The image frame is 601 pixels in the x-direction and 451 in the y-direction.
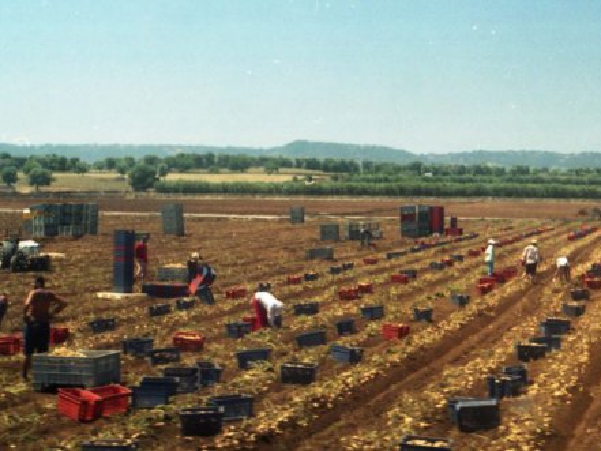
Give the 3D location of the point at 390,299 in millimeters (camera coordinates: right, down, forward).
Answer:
(3151, 2579, 30994)

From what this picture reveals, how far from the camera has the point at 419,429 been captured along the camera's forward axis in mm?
14917

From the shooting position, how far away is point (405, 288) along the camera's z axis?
3396cm

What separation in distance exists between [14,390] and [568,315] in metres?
17.1

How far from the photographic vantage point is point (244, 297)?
31.0 m

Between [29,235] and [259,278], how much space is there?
2562 cm

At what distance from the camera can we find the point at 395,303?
98.4 feet

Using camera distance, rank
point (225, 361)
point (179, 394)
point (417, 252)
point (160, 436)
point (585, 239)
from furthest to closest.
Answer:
point (585, 239) > point (417, 252) > point (225, 361) > point (179, 394) > point (160, 436)

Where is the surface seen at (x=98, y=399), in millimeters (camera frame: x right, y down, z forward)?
(-3444, 2982, 15319)

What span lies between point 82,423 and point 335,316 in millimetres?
12644

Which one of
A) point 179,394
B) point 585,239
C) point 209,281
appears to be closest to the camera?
point 179,394

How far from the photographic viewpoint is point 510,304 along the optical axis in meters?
29.9

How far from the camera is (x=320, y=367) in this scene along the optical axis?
65.3ft

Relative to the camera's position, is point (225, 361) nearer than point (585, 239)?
Yes

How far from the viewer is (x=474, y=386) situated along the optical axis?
18154 mm

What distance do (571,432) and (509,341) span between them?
844cm

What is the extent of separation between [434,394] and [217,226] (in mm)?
56970

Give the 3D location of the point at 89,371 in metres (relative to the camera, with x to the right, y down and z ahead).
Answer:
(-3.97, 2.74, 16.86)

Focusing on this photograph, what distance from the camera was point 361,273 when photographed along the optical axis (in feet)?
129

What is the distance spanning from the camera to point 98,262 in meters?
43.7

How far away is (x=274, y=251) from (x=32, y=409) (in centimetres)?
3475

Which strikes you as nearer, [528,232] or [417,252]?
[417,252]

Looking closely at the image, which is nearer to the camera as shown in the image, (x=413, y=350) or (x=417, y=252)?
(x=413, y=350)
